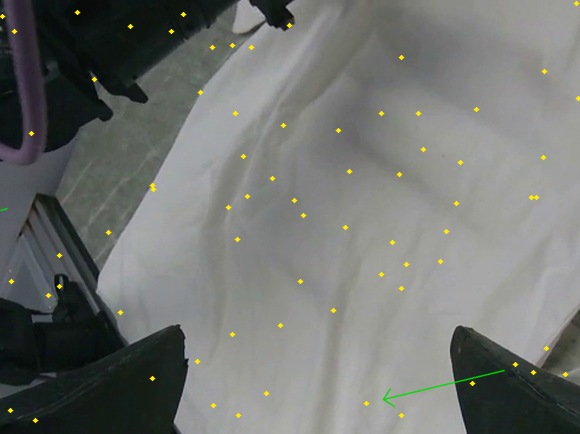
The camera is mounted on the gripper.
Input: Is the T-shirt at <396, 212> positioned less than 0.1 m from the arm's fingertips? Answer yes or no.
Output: no
